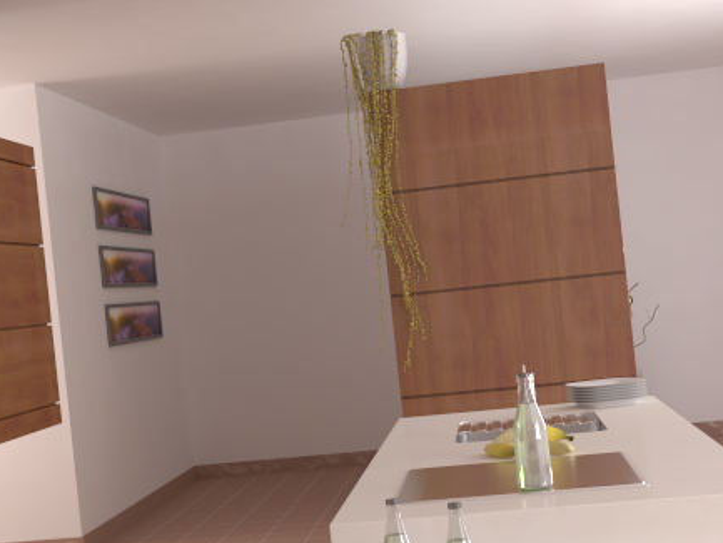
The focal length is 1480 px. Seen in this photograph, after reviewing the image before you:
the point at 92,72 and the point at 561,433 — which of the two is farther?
the point at 92,72

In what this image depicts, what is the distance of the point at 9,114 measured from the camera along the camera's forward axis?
7.71 meters

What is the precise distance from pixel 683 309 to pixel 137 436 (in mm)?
3879

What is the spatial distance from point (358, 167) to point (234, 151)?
900 millimetres

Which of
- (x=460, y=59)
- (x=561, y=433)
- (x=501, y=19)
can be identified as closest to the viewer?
(x=561, y=433)

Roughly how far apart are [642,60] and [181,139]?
10.7 ft

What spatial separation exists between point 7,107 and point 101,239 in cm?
125

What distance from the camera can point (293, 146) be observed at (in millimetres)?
10607

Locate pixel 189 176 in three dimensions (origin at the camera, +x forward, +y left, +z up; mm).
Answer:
(10671, 1247, 689)

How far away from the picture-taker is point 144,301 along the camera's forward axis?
31.7 ft

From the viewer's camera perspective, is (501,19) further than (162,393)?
No

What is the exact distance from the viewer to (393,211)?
5814 millimetres

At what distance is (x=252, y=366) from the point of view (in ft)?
34.8

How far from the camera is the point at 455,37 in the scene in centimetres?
784

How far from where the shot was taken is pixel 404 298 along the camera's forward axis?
19.0ft

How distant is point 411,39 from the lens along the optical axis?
304 inches

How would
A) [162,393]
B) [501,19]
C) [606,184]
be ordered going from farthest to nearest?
[162,393] > [501,19] > [606,184]

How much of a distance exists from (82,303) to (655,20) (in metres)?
3.45

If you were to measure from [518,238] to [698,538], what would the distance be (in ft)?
10.2

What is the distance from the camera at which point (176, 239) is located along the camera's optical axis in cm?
1068

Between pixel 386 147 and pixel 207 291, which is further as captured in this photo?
pixel 207 291

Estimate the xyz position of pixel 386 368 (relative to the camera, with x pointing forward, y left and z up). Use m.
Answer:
(10.54, -0.17, -0.69)

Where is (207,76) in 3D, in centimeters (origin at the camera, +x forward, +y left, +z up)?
(814, 85, 107)
